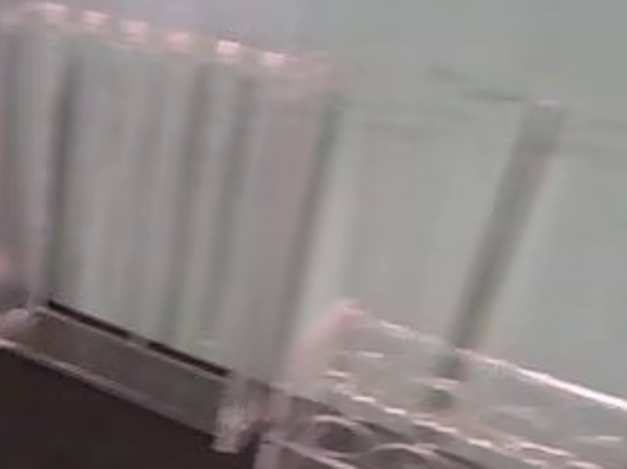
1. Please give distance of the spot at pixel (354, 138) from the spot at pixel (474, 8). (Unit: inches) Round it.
3 inches
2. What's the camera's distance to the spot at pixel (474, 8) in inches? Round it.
16 inches
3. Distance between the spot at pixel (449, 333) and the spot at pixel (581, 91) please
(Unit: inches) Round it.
5 inches
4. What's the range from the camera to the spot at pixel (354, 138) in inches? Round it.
18 inches
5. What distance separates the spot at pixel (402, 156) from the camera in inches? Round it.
17 inches
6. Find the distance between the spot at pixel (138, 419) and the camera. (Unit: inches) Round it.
17 inches
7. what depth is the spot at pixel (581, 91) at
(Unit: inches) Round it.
16 inches
